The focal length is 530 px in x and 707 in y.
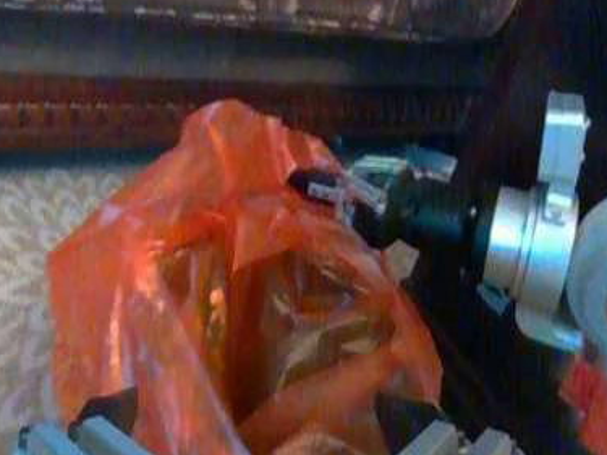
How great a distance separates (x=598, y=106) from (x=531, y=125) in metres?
0.07

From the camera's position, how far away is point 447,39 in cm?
109.9

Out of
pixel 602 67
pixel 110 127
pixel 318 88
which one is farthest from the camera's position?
pixel 318 88

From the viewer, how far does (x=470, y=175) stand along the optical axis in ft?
2.55

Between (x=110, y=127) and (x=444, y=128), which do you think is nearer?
(x=110, y=127)

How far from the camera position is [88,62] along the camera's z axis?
29.89 inches

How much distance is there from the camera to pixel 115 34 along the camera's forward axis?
2.511 feet

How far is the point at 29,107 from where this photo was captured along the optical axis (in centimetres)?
72.0

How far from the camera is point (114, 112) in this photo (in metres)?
0.81

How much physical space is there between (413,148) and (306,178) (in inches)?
38.69

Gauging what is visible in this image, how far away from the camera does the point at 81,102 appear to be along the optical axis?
766 mm

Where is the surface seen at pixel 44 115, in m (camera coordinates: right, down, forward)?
(-0.384, -0.125, 0.736)

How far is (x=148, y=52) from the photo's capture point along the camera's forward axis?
0.81 metres

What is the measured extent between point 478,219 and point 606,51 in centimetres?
34.3

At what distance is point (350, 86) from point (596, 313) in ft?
2.53

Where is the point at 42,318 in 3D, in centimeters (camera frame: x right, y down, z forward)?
(-34.2, 8.9, 65.0)

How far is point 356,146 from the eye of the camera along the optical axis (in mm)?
1247

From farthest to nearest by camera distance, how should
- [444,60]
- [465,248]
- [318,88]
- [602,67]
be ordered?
[444,60]
[318,88]
[602,67]
[465,248]

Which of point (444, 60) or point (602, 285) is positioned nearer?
point (602, 285)

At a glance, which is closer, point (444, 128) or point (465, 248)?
point (465, 248)

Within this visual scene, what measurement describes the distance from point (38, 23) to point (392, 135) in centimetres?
80.2

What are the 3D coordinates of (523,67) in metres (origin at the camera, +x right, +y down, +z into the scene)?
(0.282, -0.157, 0.728)

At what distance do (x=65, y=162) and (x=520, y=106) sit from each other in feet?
2.33
